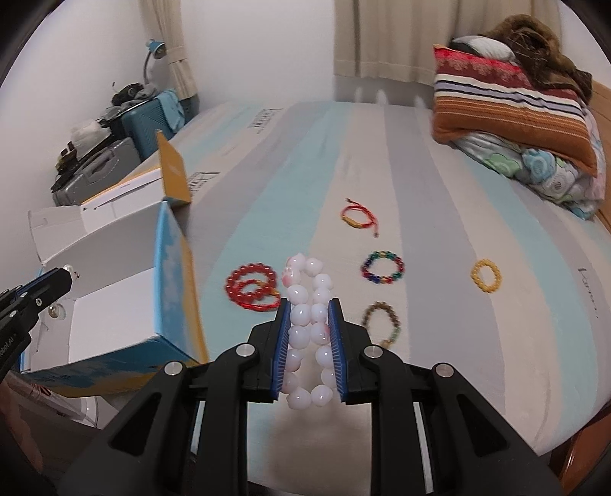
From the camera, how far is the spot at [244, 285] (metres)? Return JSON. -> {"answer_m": 0.34}
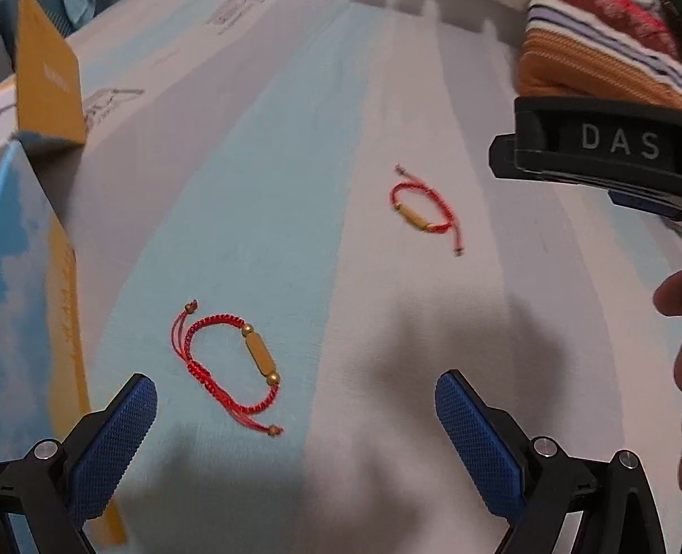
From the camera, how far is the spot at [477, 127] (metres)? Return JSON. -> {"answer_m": 0.49}
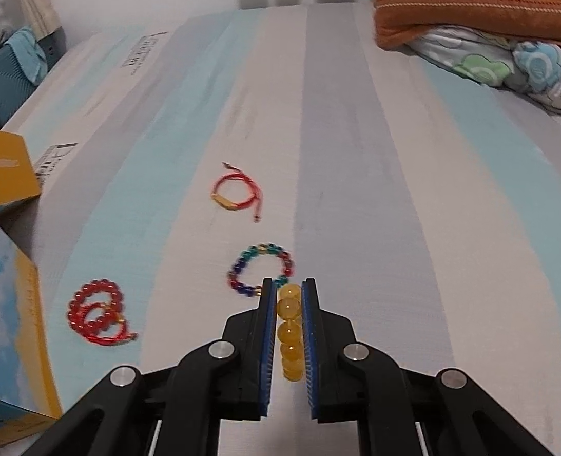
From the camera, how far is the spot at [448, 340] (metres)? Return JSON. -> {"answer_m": 0.26}
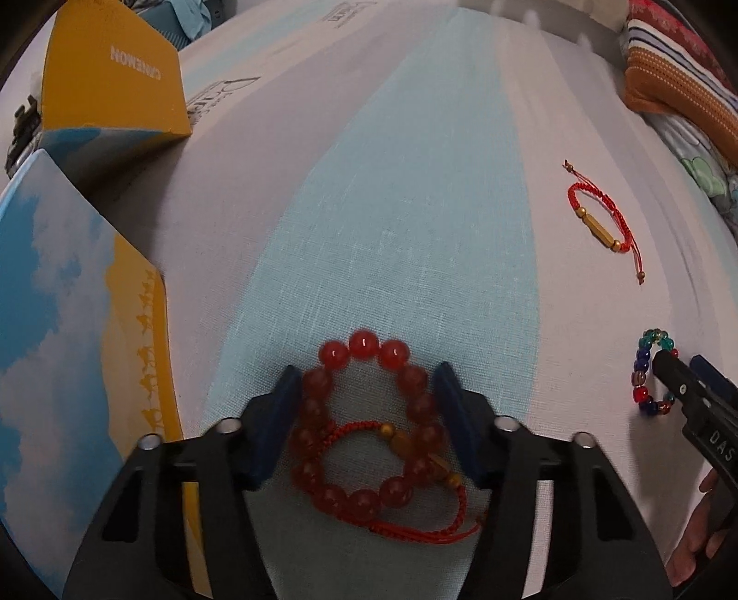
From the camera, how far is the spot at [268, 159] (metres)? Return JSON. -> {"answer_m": 0.19}
